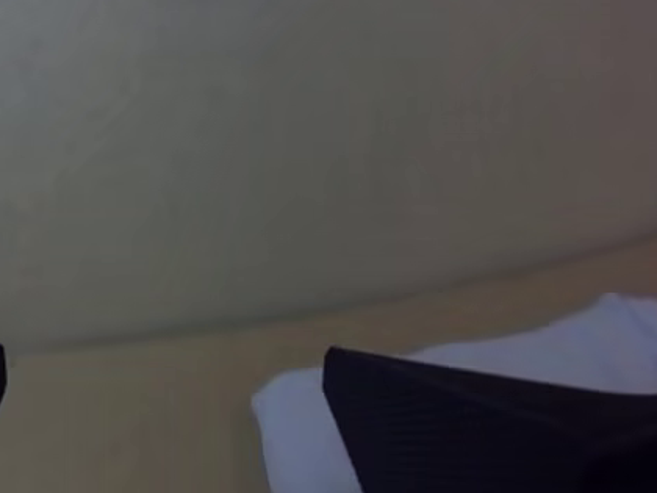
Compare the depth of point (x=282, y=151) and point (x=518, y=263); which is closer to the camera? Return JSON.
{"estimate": "point (x=282, y=151)"}

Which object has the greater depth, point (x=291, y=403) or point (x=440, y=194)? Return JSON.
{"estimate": "point (x=440, y=194)"}

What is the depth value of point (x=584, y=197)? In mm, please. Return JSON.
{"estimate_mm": 662}

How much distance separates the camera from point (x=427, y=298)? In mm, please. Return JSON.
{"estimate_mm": 578}

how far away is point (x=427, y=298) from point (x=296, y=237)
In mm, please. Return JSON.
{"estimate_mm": 158}

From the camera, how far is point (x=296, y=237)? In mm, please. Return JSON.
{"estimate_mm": 588}

